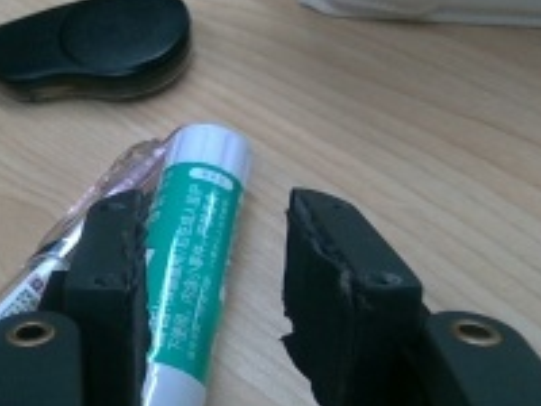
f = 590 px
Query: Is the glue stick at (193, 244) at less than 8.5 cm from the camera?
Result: No
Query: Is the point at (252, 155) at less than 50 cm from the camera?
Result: Yes
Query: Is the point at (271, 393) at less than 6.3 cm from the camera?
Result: No
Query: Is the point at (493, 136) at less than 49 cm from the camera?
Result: Yes
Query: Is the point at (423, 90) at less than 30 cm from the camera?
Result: Yes
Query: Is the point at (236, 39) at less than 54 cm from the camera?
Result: Yes
